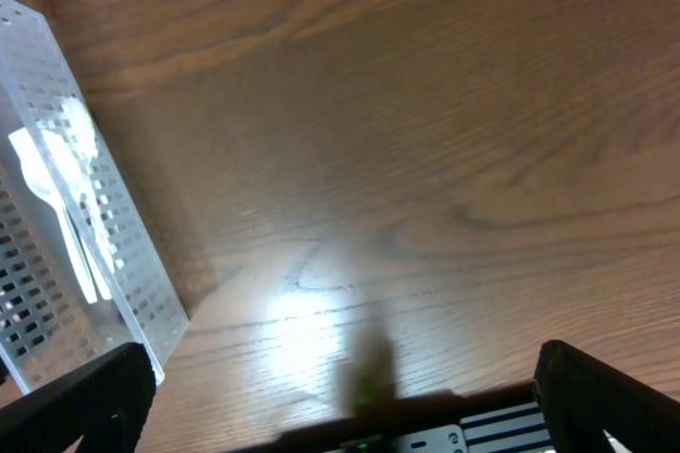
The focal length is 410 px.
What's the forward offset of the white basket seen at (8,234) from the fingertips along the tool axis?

258 millimetres.

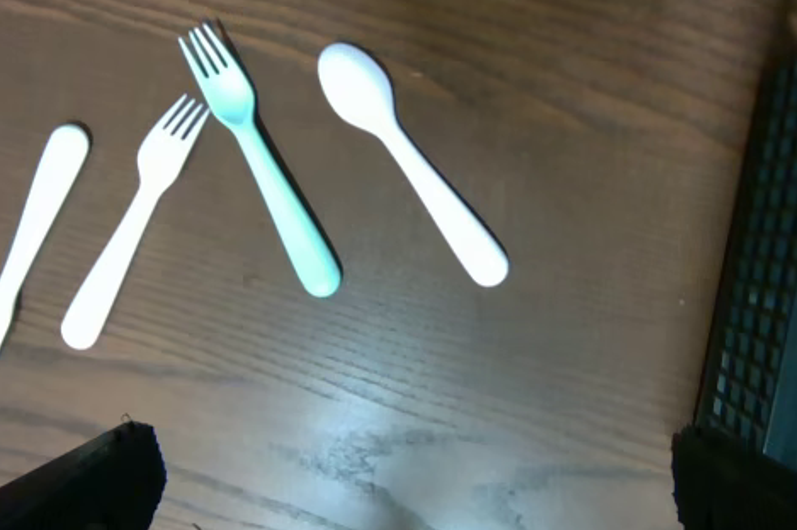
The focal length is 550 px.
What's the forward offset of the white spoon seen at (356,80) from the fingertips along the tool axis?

243 millimetres.

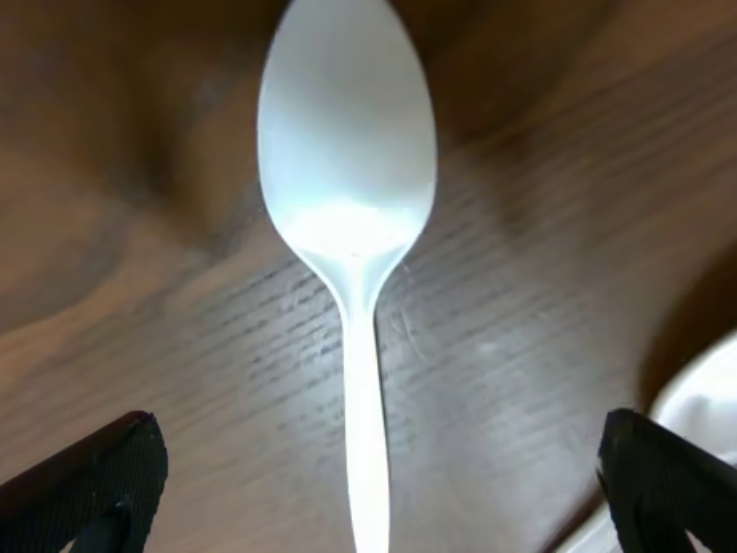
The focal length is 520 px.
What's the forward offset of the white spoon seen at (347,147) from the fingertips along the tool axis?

36 millimetres.

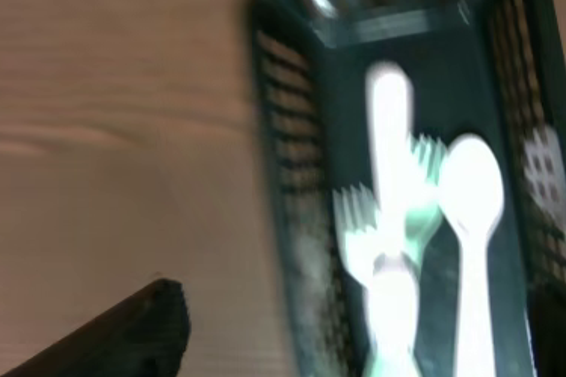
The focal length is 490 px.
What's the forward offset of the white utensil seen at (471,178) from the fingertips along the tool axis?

162 millimetres.

